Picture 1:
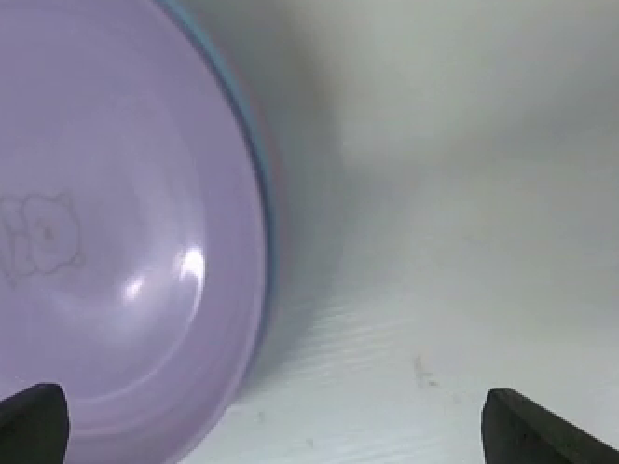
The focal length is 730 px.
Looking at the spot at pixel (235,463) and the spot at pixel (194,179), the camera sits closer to the spot at pixel (194,179).
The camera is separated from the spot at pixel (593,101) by 10.1 inches.
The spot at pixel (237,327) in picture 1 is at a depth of 10.2 inches.
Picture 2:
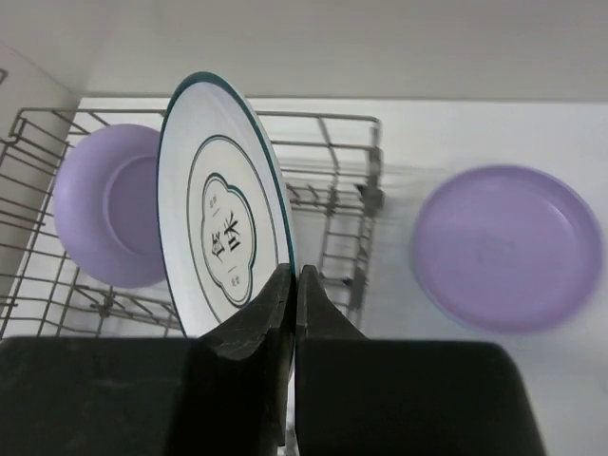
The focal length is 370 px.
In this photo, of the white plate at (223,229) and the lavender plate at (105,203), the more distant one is the lavender plate.
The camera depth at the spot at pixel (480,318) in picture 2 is 16.4 inches.
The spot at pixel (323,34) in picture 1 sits 10.5 inches from the camera.
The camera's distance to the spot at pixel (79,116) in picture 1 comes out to 9.9 inches.
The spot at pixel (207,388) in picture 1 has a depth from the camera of 10.3 inches.
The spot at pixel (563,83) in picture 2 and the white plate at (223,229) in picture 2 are 18.5 inches apart.
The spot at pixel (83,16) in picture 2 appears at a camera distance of 19.3 inches.
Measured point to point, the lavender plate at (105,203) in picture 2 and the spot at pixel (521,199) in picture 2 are 17.6 inches apart.
